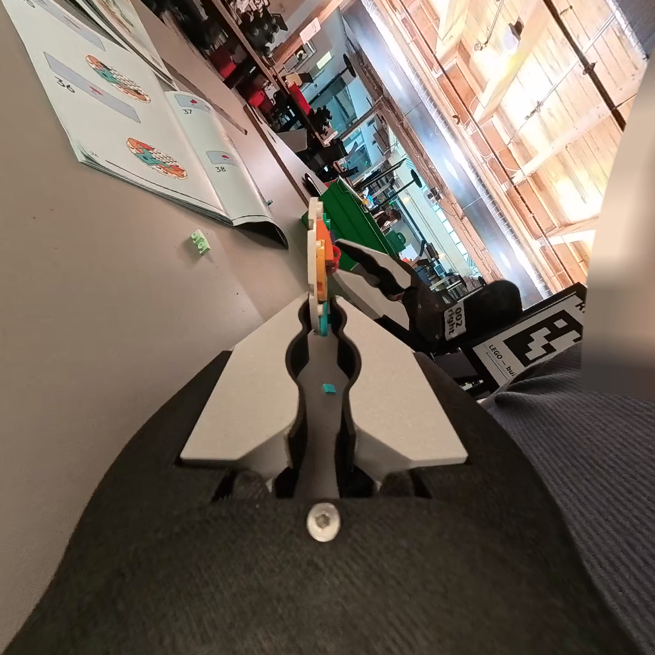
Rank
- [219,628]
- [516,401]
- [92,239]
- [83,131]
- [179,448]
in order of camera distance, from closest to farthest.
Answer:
[219,628] < [179,448] < [92,239] < [83,131] < [516,401]

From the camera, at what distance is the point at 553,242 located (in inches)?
193.69

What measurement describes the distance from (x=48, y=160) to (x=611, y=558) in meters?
0.35

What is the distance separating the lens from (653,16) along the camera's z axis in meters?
1.58

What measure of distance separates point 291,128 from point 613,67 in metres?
3.54

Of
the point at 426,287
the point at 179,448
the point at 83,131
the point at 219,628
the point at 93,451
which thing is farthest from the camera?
the point at 426,287

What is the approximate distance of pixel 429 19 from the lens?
4.85 m

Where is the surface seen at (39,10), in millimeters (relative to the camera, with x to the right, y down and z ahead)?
(-196, -216, 195)

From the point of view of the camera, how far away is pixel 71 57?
198 millimetres

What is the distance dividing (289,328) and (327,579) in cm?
7.4

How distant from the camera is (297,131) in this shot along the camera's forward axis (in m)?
3.84

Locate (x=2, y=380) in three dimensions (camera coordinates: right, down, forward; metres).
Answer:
(-0.098, 0.016, 0.086)

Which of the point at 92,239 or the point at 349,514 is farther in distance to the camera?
the point at 92,239

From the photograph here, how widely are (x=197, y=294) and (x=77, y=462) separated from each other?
0.363ft

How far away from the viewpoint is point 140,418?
114 millimetres

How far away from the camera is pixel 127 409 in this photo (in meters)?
0.11

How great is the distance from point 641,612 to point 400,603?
0.18m

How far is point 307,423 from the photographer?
0.21 metres

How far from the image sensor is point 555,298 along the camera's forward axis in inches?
28.06

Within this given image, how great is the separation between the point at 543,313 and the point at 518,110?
5.49m

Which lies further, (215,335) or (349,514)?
(215,335)

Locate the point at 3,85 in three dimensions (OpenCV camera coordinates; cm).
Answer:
(-16.1, -12.0, 14.2)

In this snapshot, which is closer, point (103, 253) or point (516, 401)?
point (103, 253)
